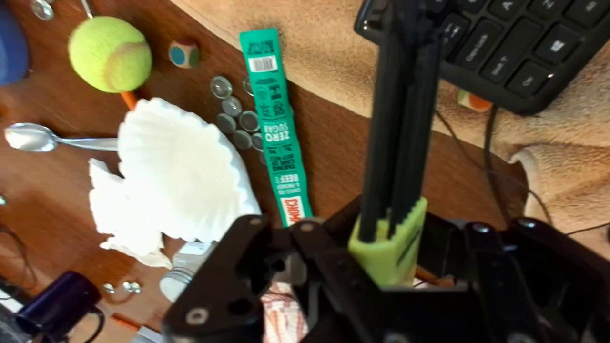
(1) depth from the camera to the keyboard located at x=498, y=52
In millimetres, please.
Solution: 219 mm
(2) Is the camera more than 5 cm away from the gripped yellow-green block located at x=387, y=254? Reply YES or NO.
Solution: YES
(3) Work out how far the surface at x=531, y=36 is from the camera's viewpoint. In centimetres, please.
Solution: 21.1 cm
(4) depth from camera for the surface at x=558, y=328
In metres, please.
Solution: 0.109 m
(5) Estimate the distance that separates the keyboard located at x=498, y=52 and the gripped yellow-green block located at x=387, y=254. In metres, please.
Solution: 0.174 m
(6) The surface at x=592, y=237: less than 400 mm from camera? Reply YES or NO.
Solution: YES
